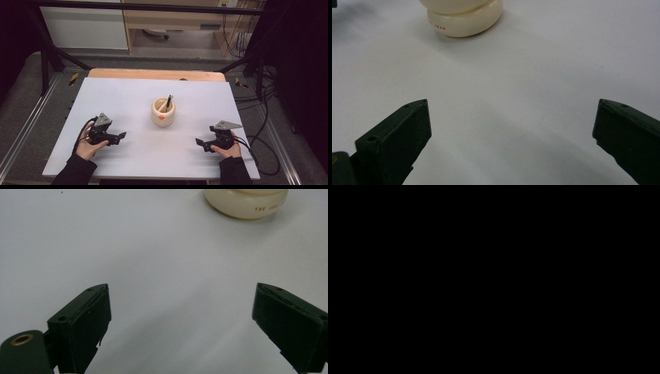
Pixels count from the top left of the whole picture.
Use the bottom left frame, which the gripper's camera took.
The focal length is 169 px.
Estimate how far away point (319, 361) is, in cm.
6.1
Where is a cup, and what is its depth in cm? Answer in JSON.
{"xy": [247, 202], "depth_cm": 18.6}
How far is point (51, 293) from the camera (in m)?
0.15
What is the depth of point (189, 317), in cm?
13.9
